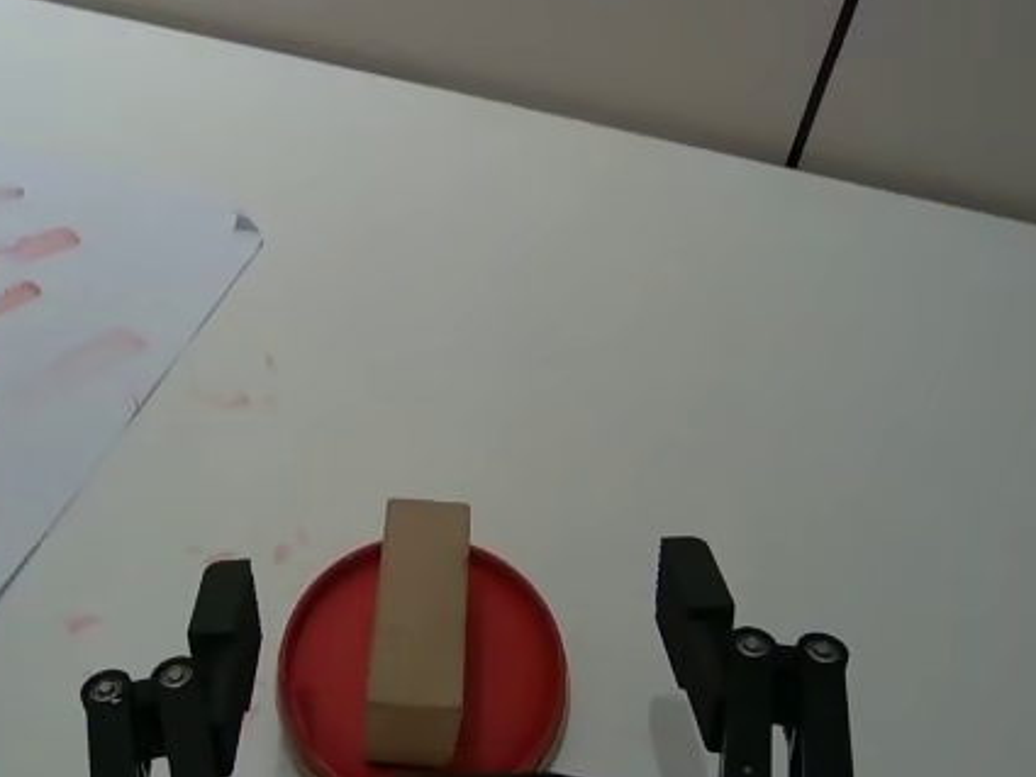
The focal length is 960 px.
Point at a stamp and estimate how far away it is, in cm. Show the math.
Location: (420, 632)
Edges: (373, 631), (463, 634)
Apparent size = √((463 - 373)² + (634 - 631)²) = 90 px
Actual size ≈ 1.8 cm
Depth = focal length × actual size / apparent size = 960 × 1.8 / 90 = 19.2 cm
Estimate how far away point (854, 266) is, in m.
0.344
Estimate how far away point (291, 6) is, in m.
0.417
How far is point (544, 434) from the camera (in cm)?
28.1
